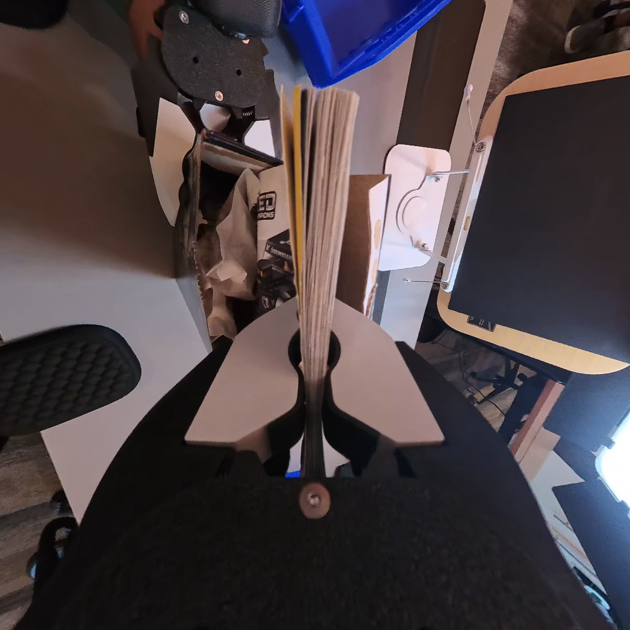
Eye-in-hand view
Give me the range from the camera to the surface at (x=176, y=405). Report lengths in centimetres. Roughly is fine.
7 centimetres
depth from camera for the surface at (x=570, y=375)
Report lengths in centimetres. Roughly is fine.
44 centimetres
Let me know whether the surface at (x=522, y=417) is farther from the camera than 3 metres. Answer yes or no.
no
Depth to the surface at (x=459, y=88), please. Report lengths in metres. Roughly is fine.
0.48 metres
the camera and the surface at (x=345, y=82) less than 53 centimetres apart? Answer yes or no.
yes
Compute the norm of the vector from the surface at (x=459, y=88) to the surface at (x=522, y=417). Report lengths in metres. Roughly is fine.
1.80 metres
